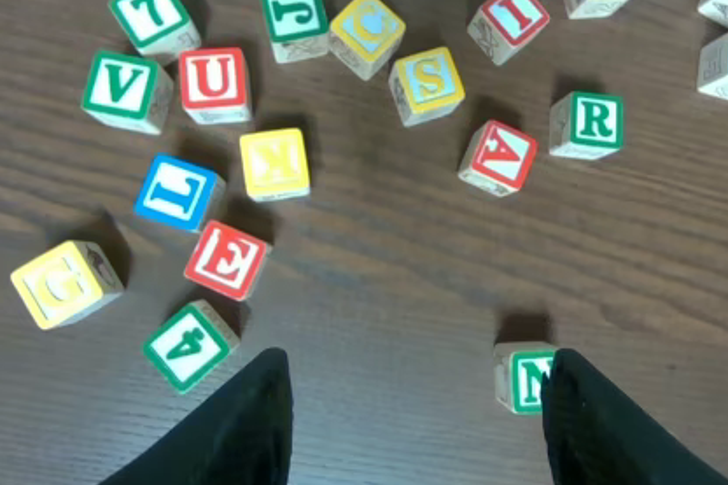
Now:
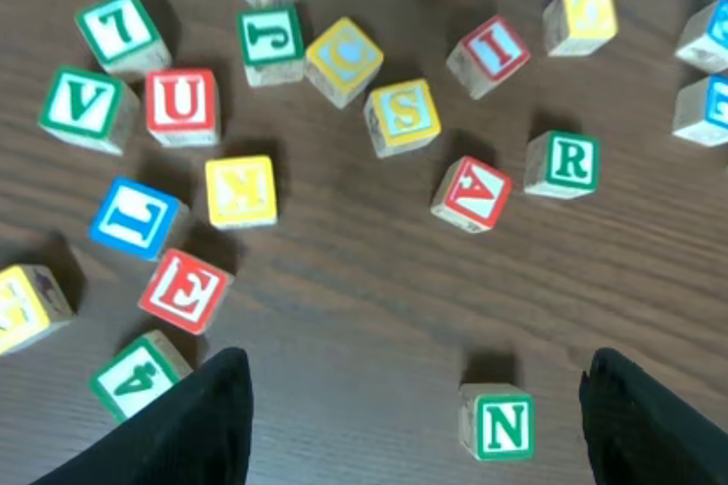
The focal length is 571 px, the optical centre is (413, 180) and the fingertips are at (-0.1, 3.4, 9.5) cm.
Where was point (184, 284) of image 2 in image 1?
[225, 254]
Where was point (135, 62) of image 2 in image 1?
[168, 44]
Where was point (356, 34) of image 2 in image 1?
[377, 6]
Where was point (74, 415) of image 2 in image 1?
[129, 382]
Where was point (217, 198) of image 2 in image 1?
[253, 171]
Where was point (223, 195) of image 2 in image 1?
[257, 167]
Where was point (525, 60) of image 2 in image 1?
[545, 23]
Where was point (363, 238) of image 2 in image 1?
[393, 206]
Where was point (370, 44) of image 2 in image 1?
[391, 15]
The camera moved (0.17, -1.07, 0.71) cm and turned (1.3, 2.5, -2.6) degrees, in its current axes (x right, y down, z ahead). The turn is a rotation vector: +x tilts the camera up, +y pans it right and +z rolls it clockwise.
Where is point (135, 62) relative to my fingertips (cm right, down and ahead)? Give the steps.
Same point in image 1: (168, 44)
Lens distortion: small
Without the rotation = (168, 44) rotated by (-1.3, -2.5, 2.6) degrees = (146, 43)
Parallax in y = 43 - 62 = -19 px
Pixels from centre = 43 - 180 = -137 px
Depth = (focal length × move down - pixels from centre × move ahead) / parallax = (571 × (-1.07) - (-137) × 0.71) / (-19) = (-610.97 - (-97.27)) / (-19) = -513.7 / (-19) = 27.0 cm
Right of the camera = (x - centre x) × depth / focal length = (135 - 413) × 27.0 / 571 = -13.1 cm
Down from the camera = (y - centre y) × depth / focal length = (62 - 180) × 27.0 / 571 = -5.6 cm
From the fingertips = (right, down, depth) - fingertips = (-13.1, -5.6, 27.0) - (-0.1, 3.4, 9.5) = (-13.0, -9.0, 17.5) cm
Would the fingertips close on that exact spot? no
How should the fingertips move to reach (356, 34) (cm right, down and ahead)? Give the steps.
Same point in image 1: (377, 6)
Lens distortion: small
Without the rotation = (377, 6) rotated by (-1.3, -2.5, 2.6) degrees = (360, 17)
Parallax in y = 17 - 34 = -17 px
Pixels from centre = 17 - 180 = -163 px
Depth = (focal length × move down - pixels from centre × move ahead) / parallax = (571 × (-1.07) - (-163) × 0.71) / (-17) = (-610.97 - (-115.73)) / (-17) = -495.24 / (-17) = 29.1 cm
Right of the camera = (x - centre x) × depth / focal length = (356 - 413) × 29.1 / 571 = -2.9 cm
Down from the camera = (y - centre y) × depth / focal length = (34 - 180) × 29.1 / 571 = -7.4 cm
From the fingertips = (right, down, depth) - fingertips = (-2.9, -7.4, 29.1) - (-0.1, 3.4, 9.5) = (-2.8, -10.8, 19.6) cm
Would the fingertips close on that exact spot? no
